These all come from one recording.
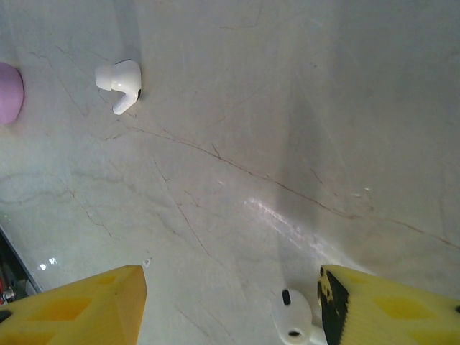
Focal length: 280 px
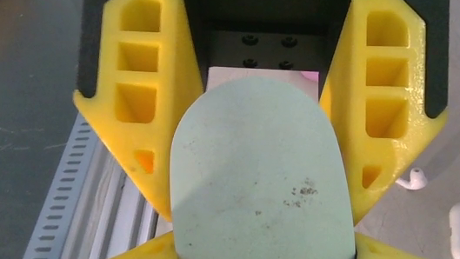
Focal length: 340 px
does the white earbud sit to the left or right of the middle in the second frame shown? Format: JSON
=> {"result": "right"}
